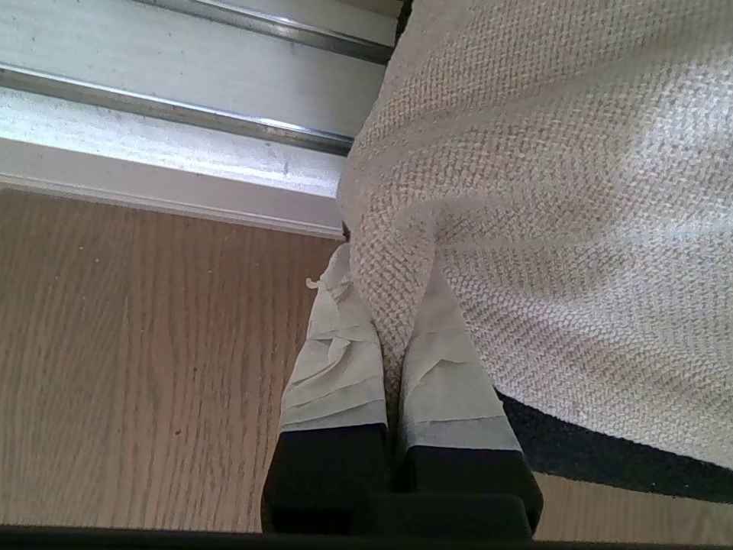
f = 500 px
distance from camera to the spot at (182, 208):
0.26 metres
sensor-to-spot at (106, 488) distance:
0.26 metres
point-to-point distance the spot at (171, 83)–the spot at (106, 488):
0.22 metres
